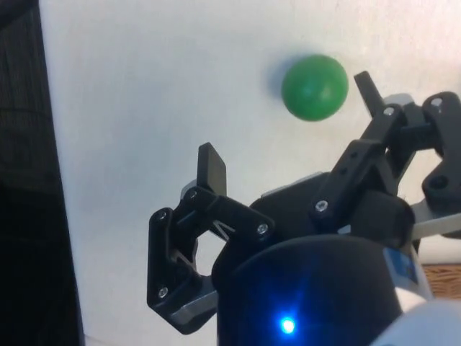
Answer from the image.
[request] I'd like to know the width of the ball. Give it in centimeters. A rough figure will do.
[reply] 4
[request] Estimate the distance from the camera to the ball. Give it in centimeters. A rough figure will do.
[reply] 28
